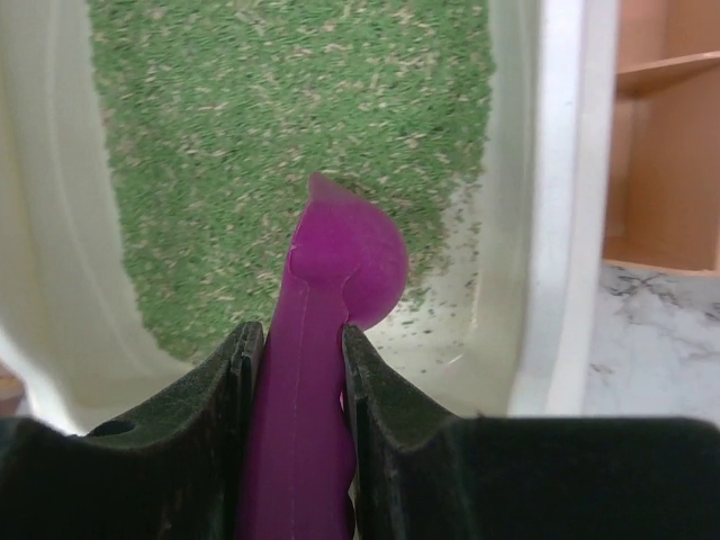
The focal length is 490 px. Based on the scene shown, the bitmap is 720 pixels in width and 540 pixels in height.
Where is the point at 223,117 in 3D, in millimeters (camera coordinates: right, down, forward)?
(-81, -90, 283)

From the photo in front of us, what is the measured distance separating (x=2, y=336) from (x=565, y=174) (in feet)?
0.75

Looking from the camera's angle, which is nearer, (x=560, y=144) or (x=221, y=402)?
(x=221, y=402)

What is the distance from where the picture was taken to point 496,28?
10.38 inches

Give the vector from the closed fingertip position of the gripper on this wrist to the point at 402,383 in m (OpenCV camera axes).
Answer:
(0.026, 0.002, -0.051)

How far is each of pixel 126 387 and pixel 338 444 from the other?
23.6 cm

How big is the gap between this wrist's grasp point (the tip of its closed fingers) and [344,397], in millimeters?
40

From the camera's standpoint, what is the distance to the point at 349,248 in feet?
0.58

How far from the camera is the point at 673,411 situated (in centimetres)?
31.0

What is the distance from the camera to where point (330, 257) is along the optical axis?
0.571 ft

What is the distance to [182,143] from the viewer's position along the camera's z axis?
0.29 meters

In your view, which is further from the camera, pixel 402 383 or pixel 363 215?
pixel 363 215

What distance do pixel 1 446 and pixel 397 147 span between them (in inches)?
10.41

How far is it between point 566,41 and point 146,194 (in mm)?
252

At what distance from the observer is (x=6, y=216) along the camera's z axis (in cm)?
21.0

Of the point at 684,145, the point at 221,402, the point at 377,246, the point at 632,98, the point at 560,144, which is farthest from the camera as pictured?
the point at 632,98

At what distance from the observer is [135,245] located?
0.31 meters

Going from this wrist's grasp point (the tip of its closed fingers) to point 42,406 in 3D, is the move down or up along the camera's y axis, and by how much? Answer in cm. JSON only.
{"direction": "down", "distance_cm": 5.0}

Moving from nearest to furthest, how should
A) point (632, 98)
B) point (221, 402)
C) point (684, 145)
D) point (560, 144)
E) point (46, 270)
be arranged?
point (221, 402), point (560, 144), point (684, 145), point (46, 270), point (632, 98)

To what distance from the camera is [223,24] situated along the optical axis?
27.1 centimetres

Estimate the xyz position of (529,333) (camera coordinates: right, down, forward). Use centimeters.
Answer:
(5.7, 2.2, 17.1)

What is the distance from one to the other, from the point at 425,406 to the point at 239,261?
239 mm

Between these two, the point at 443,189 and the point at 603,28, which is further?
the point at 443,189

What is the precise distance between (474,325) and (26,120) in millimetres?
276

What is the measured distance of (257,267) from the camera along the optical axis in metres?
0.30

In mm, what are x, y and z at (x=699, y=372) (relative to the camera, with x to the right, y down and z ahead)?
(200, 61, 303)

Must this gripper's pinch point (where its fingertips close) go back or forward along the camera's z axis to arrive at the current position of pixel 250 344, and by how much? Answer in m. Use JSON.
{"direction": "back", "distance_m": 0.028}
